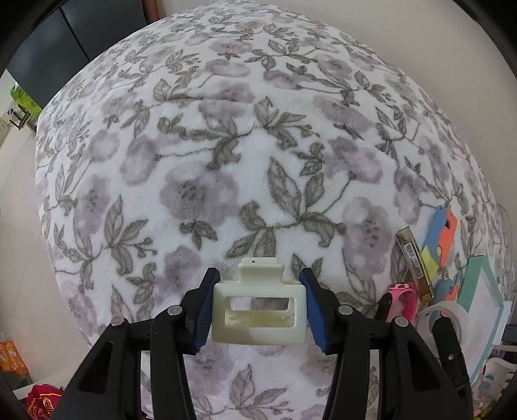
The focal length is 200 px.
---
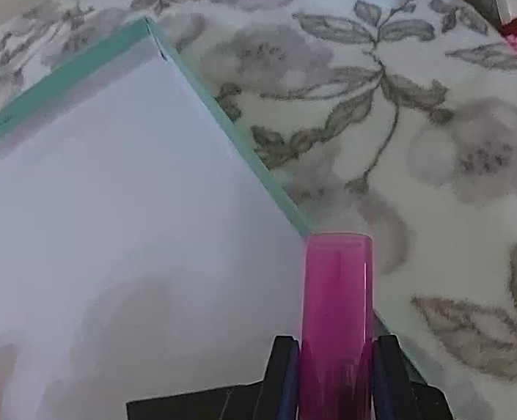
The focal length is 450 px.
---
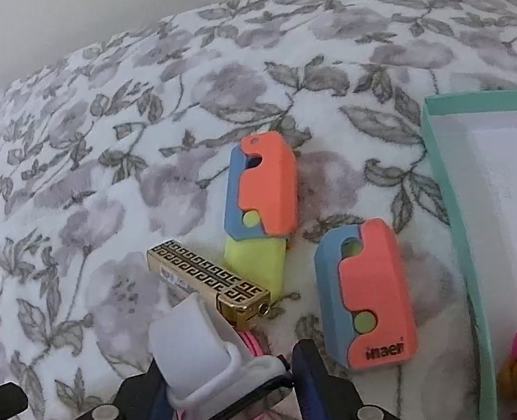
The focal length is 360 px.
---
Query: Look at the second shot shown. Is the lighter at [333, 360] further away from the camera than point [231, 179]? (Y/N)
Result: N
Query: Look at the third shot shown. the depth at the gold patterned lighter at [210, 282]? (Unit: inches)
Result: 6.8 in
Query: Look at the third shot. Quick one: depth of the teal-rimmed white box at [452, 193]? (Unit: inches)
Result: 6.2 in
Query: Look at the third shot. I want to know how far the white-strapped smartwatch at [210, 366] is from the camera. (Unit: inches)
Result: 3.4 in
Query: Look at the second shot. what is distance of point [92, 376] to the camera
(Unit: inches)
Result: 6.7 in
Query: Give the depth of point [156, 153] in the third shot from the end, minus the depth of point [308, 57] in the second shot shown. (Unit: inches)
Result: -2.4 in
